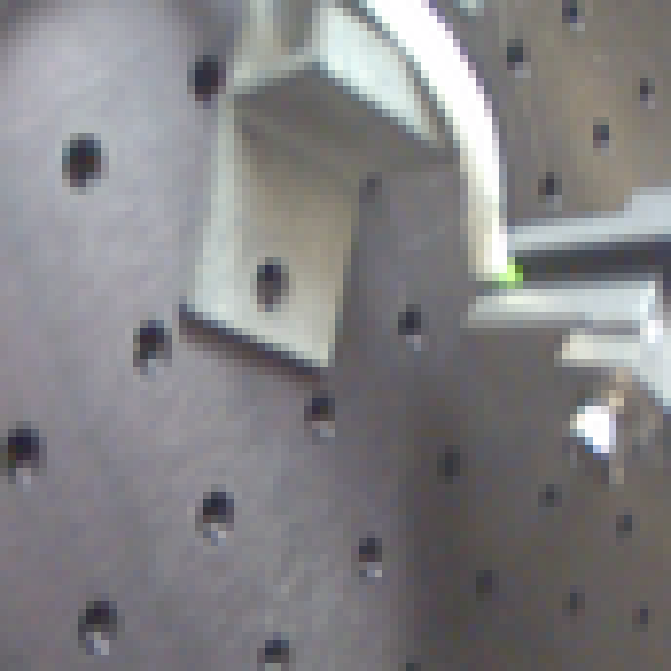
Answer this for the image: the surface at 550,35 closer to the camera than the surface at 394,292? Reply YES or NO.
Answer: NO
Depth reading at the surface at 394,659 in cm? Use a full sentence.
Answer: Seen from the camera, the surface at 394,659 lies at a depth of 16.0 cm.
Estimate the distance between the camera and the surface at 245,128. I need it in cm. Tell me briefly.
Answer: The depth of the surface at 245,128 is 13.3 cm.
